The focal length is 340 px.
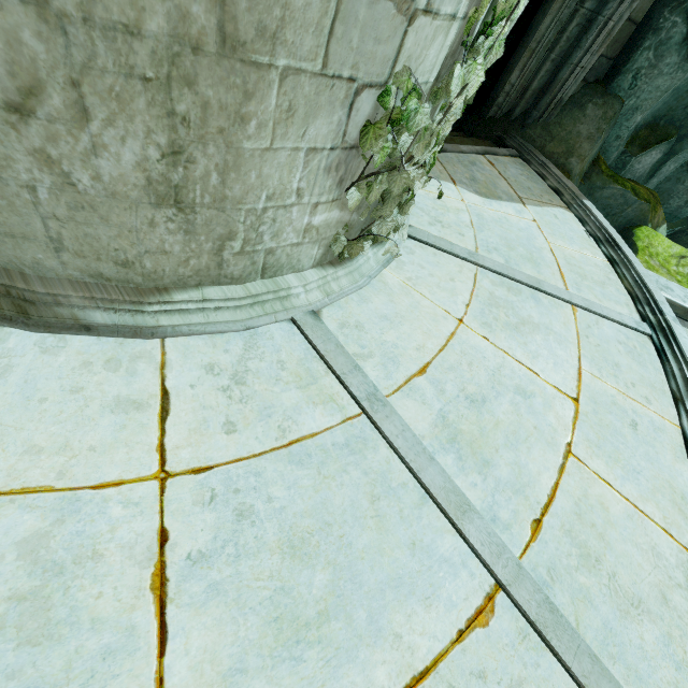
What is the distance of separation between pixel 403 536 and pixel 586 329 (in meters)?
3.70

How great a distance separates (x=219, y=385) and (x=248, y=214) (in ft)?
3.86

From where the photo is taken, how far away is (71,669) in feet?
4.90

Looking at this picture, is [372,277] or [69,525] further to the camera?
[372,277]

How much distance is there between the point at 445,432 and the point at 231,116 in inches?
101

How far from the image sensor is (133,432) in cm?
208

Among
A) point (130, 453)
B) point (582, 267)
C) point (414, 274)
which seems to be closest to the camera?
point (130, 453)

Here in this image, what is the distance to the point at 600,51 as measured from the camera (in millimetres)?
6379

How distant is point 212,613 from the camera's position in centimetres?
174

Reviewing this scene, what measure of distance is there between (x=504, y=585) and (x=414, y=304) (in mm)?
2407

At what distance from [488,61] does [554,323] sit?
2.90 m

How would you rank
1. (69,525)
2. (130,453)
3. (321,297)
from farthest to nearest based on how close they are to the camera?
1. (321,297)
2. (130,453)
3. (69,525)

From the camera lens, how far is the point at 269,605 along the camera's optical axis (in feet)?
5.98

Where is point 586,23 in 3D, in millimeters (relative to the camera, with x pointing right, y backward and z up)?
(4426, -6281, 5859)

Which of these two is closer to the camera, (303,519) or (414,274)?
(303,519)

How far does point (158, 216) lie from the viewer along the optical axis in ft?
6.71

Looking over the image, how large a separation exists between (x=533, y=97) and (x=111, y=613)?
32.7 feet

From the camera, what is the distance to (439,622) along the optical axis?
2.03 metres

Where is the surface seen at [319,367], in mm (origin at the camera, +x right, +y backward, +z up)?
(-195, -2771, -186)

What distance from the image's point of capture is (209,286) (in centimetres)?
264

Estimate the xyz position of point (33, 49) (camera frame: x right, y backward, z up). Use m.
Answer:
(-1.22, -1.35, 1.16)

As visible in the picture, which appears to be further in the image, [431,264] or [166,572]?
[431,264]

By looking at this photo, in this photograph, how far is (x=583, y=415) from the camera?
11.3ft
